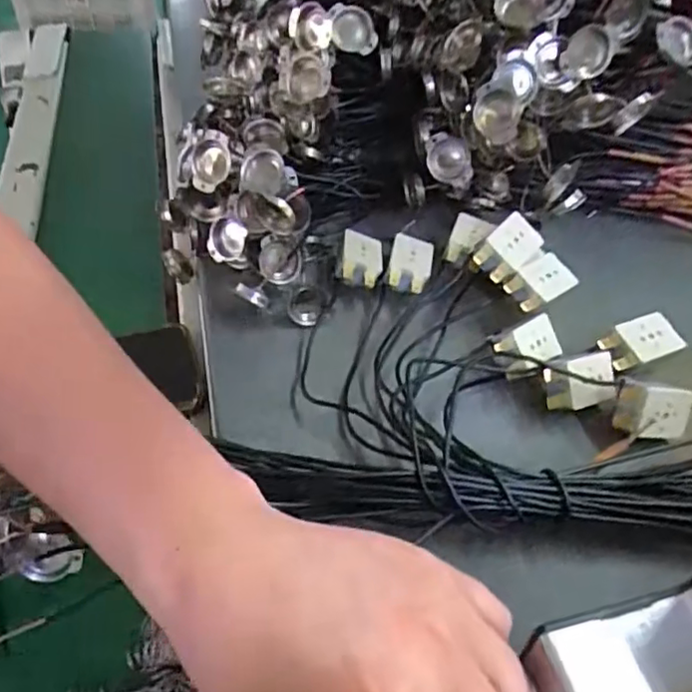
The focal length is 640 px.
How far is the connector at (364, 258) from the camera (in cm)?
43.3
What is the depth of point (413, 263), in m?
0.43
